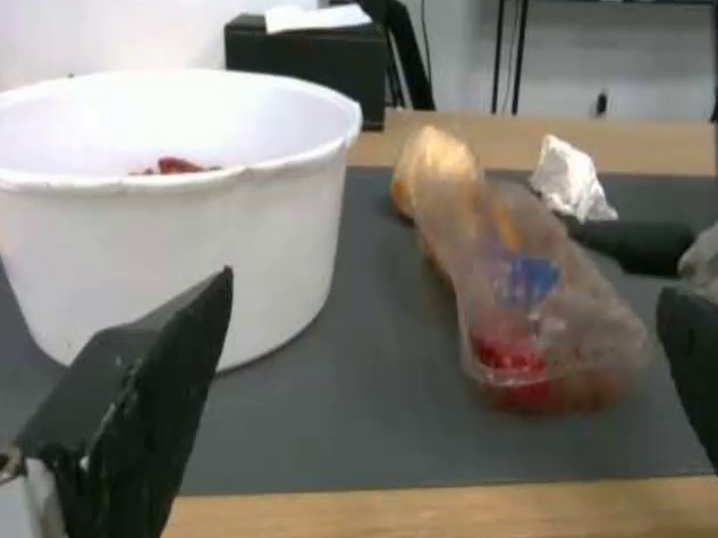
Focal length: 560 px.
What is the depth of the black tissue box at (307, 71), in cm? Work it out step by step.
Real span ≈ 19.5 cm
Edges: (226, 65), (385, 78)
Span in the image = √((385 - 226)² + (78 - 65)²) = 160 px
Distance from the camera = focal length × real span / span in the image = 560 × 19.5 / 160 = 68.2 cm
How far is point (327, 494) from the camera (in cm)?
24.4
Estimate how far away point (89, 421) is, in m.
0.078
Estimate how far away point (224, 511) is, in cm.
23.4
